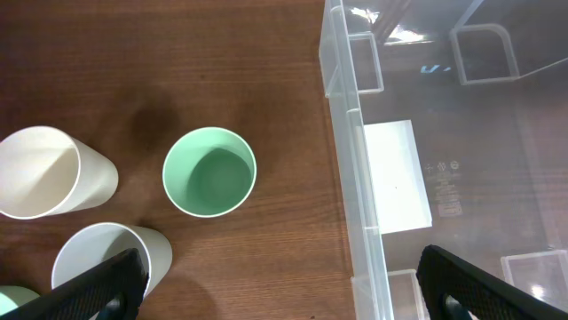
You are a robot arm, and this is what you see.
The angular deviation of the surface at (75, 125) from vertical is 90 deg.
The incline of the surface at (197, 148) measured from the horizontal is 86 deg.
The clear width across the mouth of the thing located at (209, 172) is 0.071 m.
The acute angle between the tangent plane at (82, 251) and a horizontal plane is 86 deg.
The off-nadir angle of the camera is 11 deg.
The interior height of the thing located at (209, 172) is 0.083 m.
